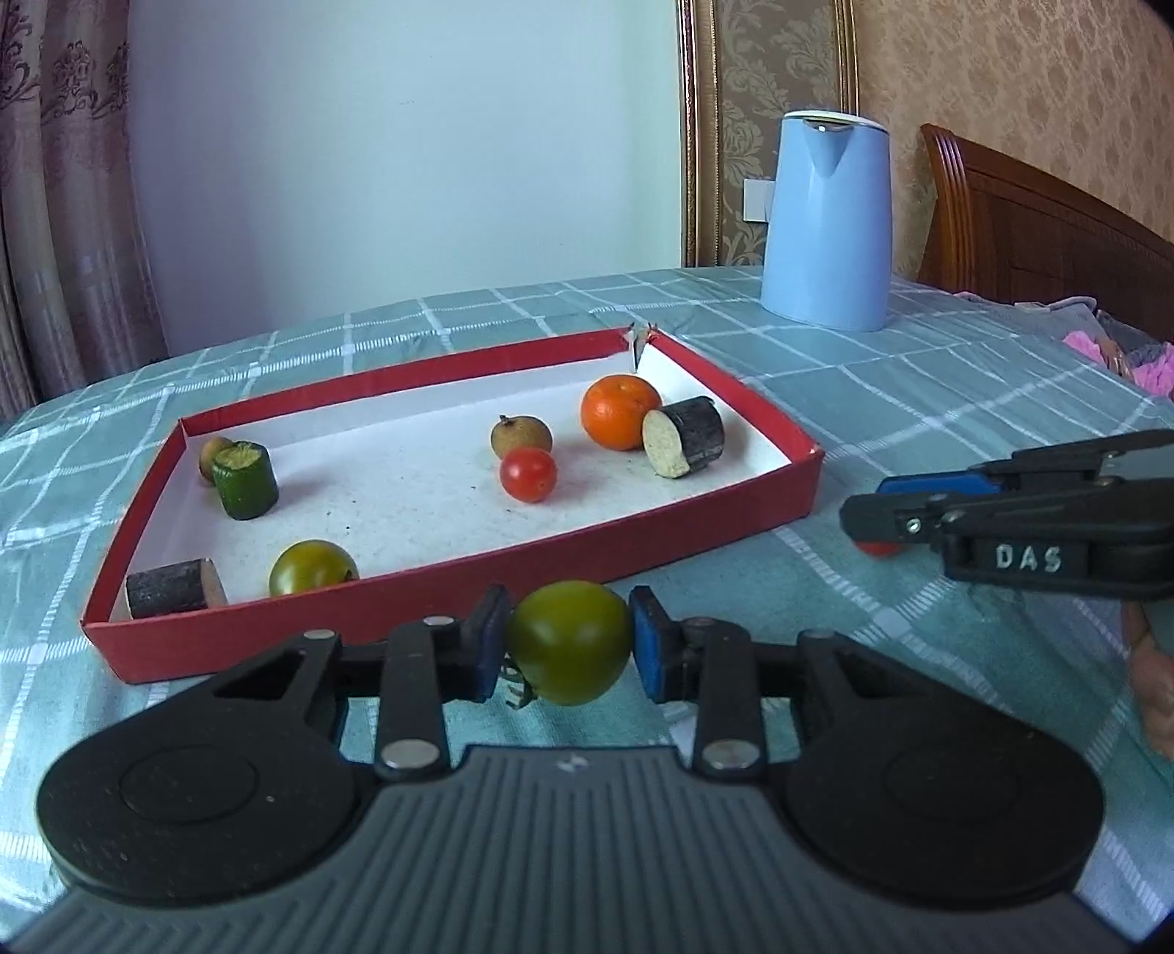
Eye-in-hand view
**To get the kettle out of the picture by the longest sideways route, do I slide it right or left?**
left

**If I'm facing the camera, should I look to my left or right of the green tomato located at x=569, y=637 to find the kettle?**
left

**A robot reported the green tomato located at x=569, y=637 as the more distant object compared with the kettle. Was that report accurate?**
no

